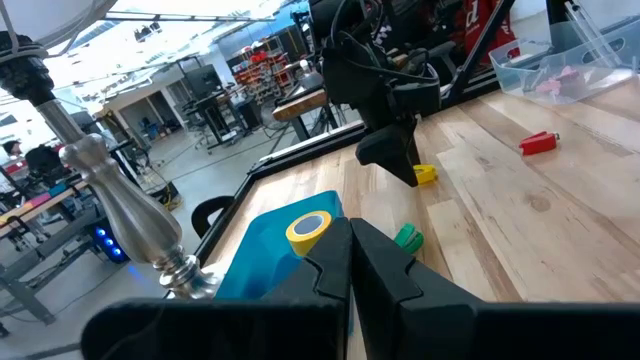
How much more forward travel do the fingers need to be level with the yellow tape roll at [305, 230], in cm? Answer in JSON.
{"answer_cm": 26.5}
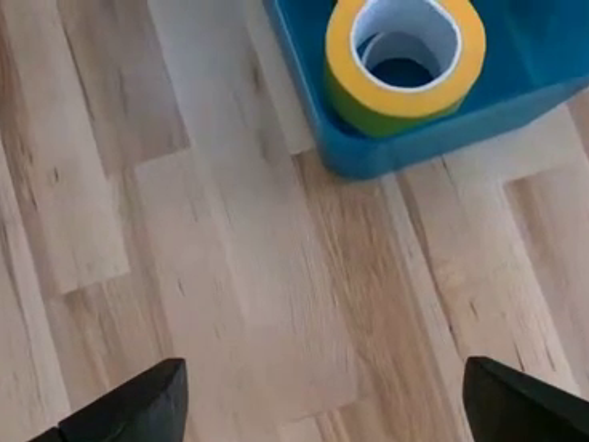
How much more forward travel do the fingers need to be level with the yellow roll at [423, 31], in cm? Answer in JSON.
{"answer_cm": 14.1}
